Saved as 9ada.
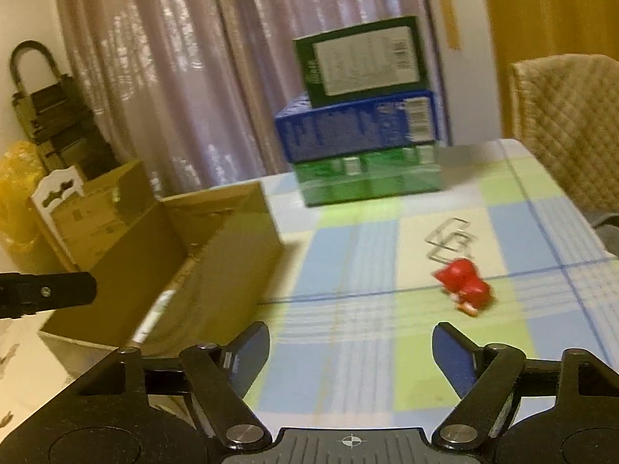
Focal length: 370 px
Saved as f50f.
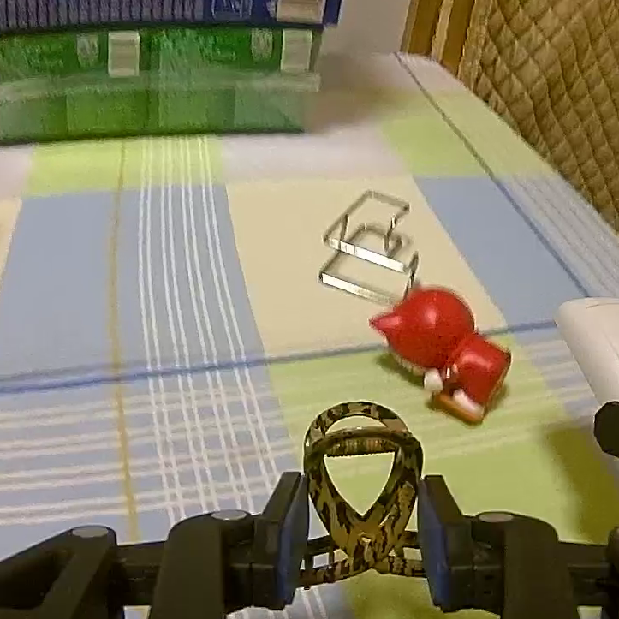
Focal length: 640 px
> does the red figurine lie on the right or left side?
right
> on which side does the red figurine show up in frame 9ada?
right
